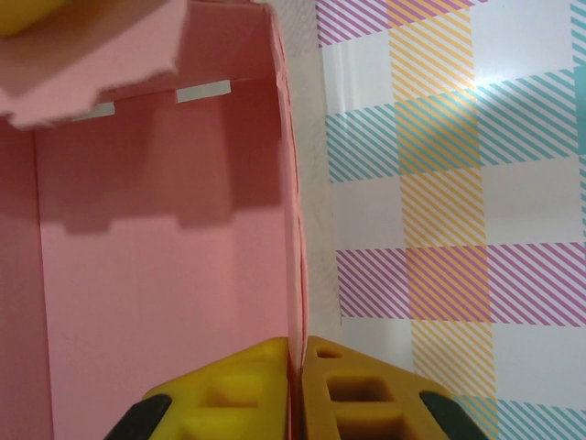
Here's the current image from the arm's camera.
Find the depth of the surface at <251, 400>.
73 mm
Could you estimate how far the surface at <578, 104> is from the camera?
355 mm
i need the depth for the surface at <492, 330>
398 mm
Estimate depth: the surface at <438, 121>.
409 mm
